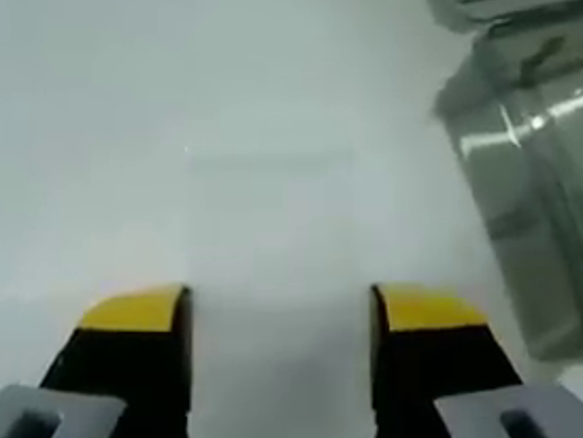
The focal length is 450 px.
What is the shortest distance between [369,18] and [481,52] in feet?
0.212

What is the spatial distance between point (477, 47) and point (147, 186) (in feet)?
0.383

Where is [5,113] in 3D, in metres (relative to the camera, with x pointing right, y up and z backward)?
(-0.110, 0.034, -0.146)

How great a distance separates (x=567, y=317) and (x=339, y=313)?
7.3 centimetres

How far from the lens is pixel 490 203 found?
6.05 inches

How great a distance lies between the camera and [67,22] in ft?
0.513

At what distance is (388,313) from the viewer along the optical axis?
0.325ft

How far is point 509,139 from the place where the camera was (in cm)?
12.7

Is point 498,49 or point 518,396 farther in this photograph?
point 498,49

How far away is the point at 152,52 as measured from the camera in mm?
158

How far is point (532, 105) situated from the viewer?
0.566ft

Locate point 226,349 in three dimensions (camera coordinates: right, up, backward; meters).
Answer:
(-0.020, -0.043, -0.142)

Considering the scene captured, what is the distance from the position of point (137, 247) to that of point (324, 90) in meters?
0.088

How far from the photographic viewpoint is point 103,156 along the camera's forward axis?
0.488 ft

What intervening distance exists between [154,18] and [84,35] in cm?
3.0

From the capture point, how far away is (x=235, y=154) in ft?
0.507

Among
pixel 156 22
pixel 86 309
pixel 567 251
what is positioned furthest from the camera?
pixel 156 22

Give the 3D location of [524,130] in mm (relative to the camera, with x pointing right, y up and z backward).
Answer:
(70, 22, -121)

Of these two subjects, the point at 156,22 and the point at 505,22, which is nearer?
the point at 505,22

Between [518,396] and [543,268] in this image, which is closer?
[518,396]

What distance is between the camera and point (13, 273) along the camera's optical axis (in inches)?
5.37

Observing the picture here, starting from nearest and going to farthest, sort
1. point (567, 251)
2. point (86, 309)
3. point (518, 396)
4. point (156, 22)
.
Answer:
point (518, 396) < point (567, 251) < point (86, 309) < point (156, 22)

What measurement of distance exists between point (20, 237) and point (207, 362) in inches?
3.01
